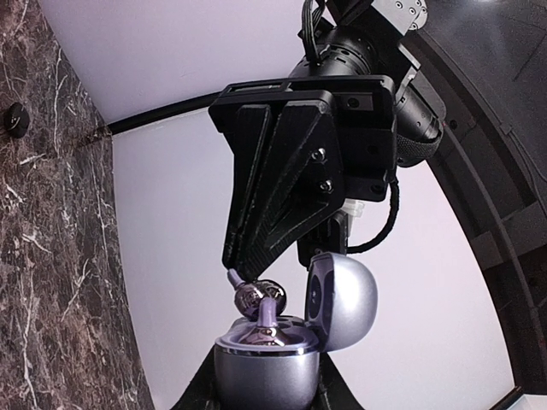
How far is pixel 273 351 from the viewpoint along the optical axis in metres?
0.060

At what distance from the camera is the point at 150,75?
2.447 feet

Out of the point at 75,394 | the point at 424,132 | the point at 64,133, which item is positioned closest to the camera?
the point at 424,132

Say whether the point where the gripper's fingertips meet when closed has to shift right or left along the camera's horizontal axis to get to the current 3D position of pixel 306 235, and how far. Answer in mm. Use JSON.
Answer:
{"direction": "right", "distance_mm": 28}

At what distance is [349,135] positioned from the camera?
141mm

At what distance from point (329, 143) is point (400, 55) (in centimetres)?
13.5

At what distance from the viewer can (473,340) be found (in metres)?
0.612

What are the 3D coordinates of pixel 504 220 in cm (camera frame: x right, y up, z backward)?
(210.2, -13.9, -198.2)

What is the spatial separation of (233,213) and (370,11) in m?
0.179

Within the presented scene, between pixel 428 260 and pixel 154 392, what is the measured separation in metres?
0.776

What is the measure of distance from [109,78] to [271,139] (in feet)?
2.557

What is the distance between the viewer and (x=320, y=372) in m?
0.070

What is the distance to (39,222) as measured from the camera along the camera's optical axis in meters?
0.354

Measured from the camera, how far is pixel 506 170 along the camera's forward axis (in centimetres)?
193.4

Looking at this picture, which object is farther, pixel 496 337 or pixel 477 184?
pixel 477 184

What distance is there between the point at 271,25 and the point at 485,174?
248.4 centimetres

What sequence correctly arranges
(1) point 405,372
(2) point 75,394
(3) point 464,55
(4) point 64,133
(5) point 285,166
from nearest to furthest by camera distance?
(5) point 285,166 → (2) point 75,394 → (4) point 64,133 → (1) point 405,372 → (3) point 464,55

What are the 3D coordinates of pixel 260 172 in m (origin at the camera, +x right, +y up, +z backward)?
(-0.002, 0.014, -0.124)

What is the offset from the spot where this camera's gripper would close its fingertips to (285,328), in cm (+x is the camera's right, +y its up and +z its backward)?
(0.5, 1.9, 2.1)

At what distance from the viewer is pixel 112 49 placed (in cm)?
61.4

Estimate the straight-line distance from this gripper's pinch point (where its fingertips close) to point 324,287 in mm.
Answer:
41

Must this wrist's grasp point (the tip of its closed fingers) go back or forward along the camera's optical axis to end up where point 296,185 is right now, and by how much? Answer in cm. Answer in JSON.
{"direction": "forward", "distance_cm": 5.4}

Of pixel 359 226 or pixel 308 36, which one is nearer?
pixel 308 36

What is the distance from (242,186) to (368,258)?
26.05 inches

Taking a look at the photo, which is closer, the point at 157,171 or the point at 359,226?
the point at 359,226

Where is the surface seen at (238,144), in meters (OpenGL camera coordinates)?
(-0.012, 0.028, -0.133)

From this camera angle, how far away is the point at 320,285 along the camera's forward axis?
0.074 meters
